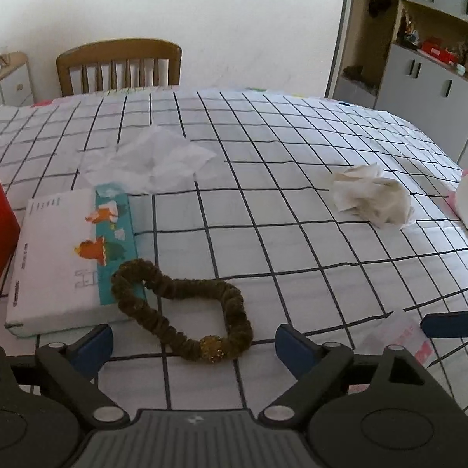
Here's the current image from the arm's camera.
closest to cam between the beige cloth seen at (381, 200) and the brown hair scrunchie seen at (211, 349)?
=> The brown hair scrunchie, it seems.
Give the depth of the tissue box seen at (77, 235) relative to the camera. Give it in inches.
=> Estimated at 6.9 inches.
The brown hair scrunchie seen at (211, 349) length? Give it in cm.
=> Around 7.6 centimeters long.
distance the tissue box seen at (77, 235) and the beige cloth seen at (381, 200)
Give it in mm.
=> 251 millimeters or so.
